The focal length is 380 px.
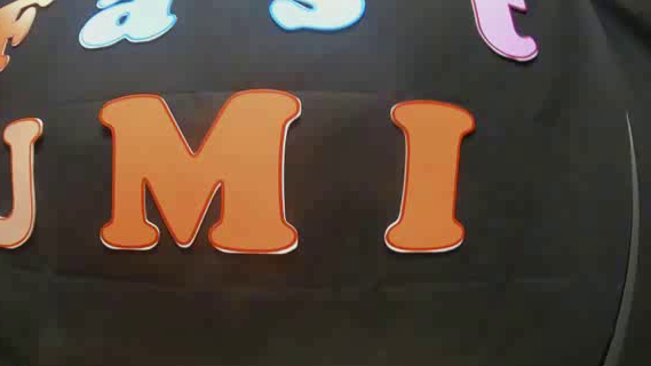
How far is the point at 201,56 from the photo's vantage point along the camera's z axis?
1.905 feet

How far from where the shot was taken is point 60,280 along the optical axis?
1.801ft

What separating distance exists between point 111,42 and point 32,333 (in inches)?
28.17

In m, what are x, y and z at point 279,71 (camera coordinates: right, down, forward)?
(-0.072, -0.214, 0.586)

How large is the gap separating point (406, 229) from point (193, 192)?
0.354m

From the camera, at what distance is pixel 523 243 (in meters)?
0.621

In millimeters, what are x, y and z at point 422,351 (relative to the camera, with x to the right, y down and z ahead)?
(196, 356, 615)

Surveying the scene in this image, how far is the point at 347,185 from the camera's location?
1.917 ft

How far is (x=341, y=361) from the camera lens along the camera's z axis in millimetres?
605

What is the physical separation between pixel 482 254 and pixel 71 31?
953 mm

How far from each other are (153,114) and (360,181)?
14.39 inches

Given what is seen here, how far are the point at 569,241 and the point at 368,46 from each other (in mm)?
579

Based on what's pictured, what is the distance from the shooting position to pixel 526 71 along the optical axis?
63.0cm

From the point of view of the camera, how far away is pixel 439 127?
0.599m

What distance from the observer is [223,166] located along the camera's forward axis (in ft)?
1.852

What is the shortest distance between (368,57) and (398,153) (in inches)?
7.72

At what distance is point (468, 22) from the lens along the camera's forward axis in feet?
2.051

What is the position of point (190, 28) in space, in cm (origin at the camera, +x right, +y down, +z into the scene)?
(-23.3, -33.2, 58.5)
